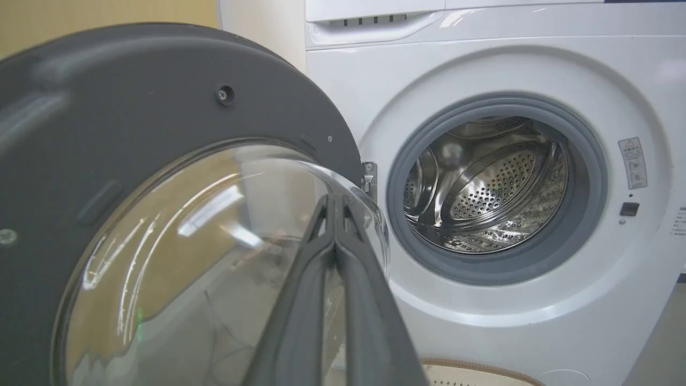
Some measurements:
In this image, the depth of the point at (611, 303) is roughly 418 millimetres.
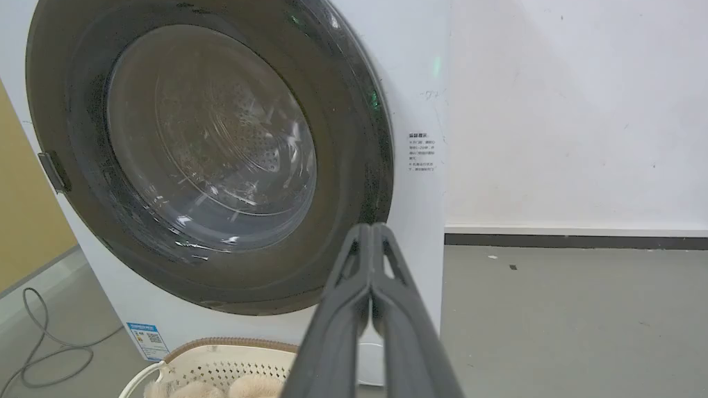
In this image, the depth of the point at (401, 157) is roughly 402 millimetres.
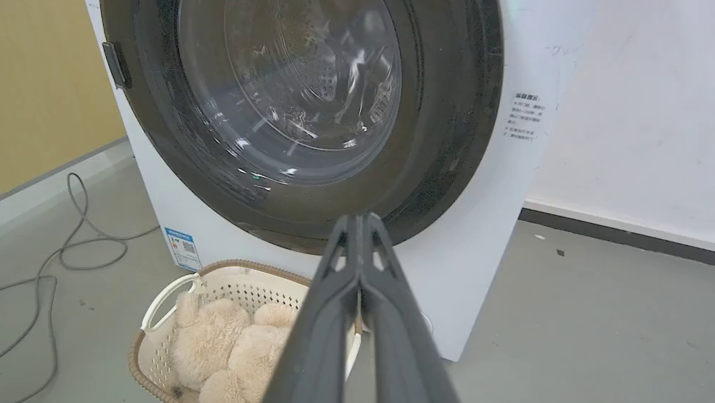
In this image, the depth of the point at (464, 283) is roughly 495 millimetres.
